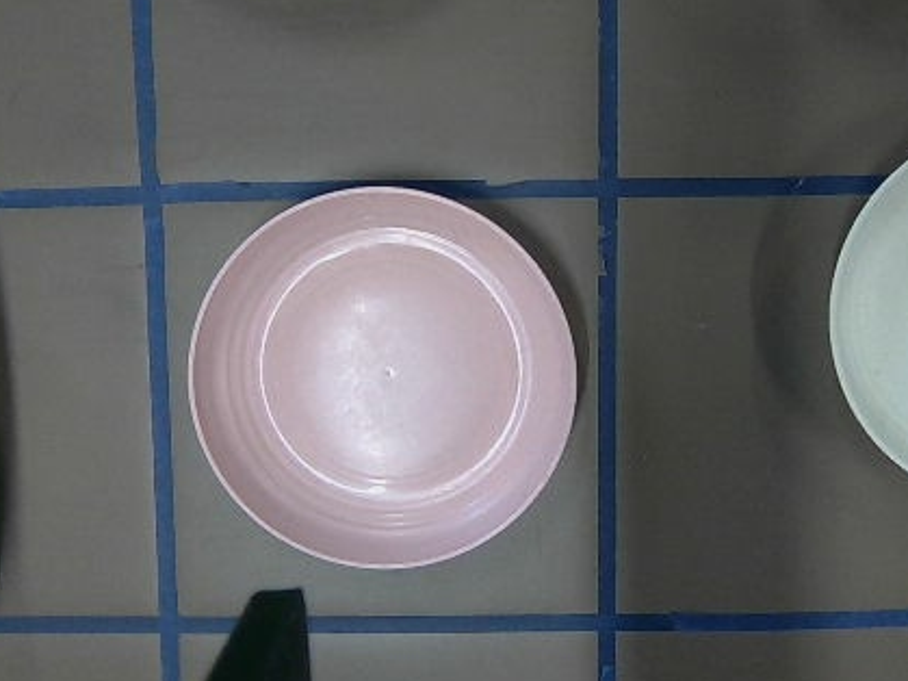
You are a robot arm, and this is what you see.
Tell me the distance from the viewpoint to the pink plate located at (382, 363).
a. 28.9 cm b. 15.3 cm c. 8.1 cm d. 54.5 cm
d
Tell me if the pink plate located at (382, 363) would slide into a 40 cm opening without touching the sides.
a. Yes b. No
a
